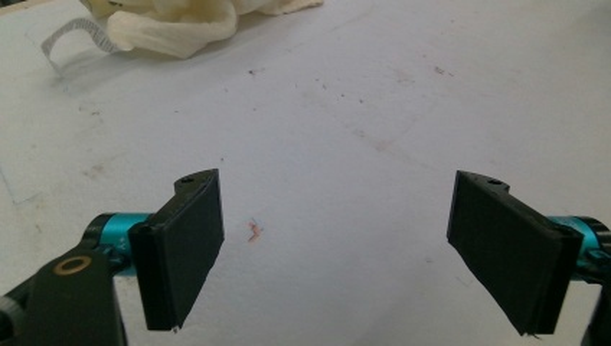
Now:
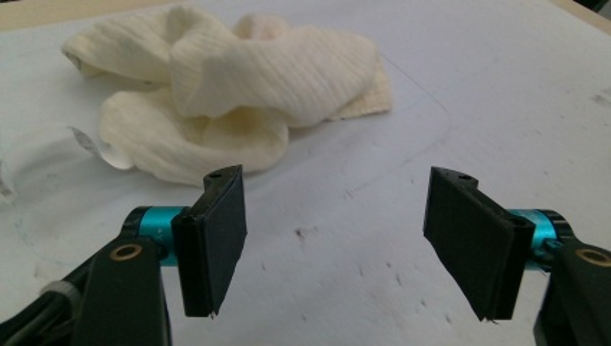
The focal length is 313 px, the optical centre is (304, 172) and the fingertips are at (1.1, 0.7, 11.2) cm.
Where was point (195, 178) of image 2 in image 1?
[174, 48]
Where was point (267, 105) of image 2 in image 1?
out of view
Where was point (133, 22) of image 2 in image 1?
out of view
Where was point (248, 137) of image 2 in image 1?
[206, 16]
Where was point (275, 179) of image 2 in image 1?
[232, 46]
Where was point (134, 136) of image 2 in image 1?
[131, 28]
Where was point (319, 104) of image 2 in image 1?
out of view
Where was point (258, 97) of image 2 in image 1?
out of view
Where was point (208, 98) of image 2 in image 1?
out of view
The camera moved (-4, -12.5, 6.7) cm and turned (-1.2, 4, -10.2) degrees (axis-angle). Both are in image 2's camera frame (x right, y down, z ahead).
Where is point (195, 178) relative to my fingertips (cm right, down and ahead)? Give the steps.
Same point in image 1: (174, 48)
Lens distortion: small
Without the rotation = (174, 48) rotated by (1.2, -4, 10.2) degrees = (172, 13)
Parallax in y = 13 - 178 = -165 px
Pixels from centre = 13 - 172 = -159 px
Depth = (focal length * move down - pixels from centre * move ahead) / parallax = (313 * (-12.5) - (-159) * 6.7) / (-165) = (-3912.5 - (-1065.3)) / (-165) = -2847.2 / (-165) = 17.3 cm
Right of the camera = (x - centre x) * depth / focal length = (195 - 304) * 17.3 / 313 = -6.0 cm
Down from the camera = (y - centre y) * depth / focal length = (178 - 172) * 17.3 / 313 = 0.3 cm
From the fingertips = (right, down, depth) - fingertips = (-6.0, 0.3, 17.3) - (1.1, 0.7, 11.2) = (-7.1, -0.4, 6.1) cm
Would closing now pinch that exact spot? no
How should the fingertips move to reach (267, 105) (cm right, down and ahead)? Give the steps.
Same point in image 1: out of view, so can't triangulate
Estimated depth: about 17.4 cm
Right of the camera = (x - centre x) * depth / focal length = (267 - 304) * 17.4 / 313 = -2.1 cm
Down from the camera = (y - centre y) * depth / focal length = (105 - 172) * 17.4 / 313 = -3.7 cm
From the fingertips = (right, down, depth) - fingertips = (-2.1, -3.7, 17.4) - (1.1, 0.7, 11.2) = (-3.2, -4.4, 6.2) cm
Would closing now pinch that exact spot? no
